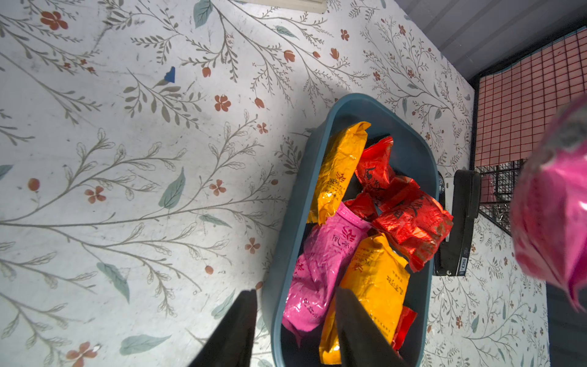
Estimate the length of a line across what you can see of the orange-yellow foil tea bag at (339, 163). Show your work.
Actual span ≈ 9.6 cm
Edges: (318, 223), (353, 124)
Apparent span = sqrt((353 - 318)^2 + (223 - 124)^2) = 105 px
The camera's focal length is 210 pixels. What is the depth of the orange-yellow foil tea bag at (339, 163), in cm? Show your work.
Depth = focal length * actual span / apparent span = 210 * 9.6 / 105 = 19.2 cm
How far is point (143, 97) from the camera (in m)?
0.176
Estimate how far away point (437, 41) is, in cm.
43.7
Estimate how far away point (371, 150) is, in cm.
24.7
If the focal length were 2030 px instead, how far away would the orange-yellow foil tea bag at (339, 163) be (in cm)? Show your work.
Depth = focal length * actual span / apparent span = 2030 * 9.6 / 105 = 185.6 cm
